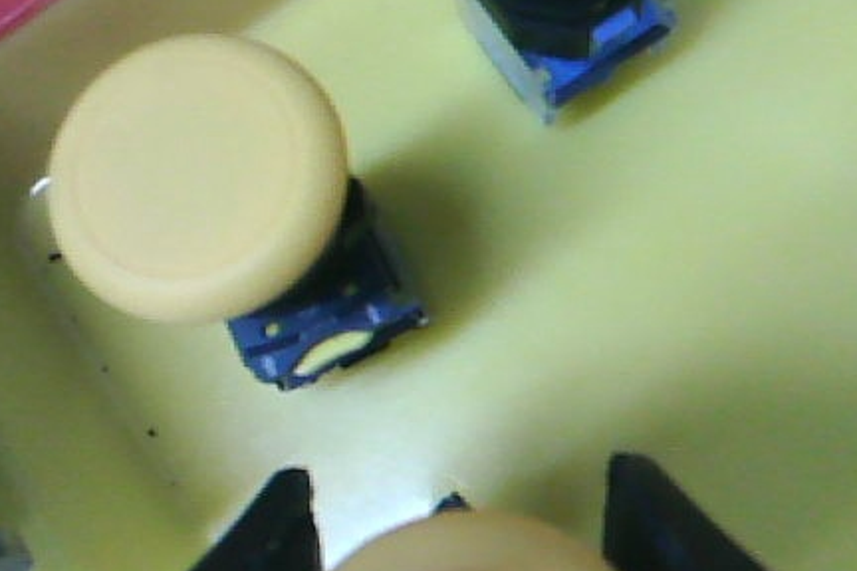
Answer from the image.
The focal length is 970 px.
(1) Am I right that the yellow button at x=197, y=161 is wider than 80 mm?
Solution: No
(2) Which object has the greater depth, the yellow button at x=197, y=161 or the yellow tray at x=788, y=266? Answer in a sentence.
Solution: The yellow tray is more distant.
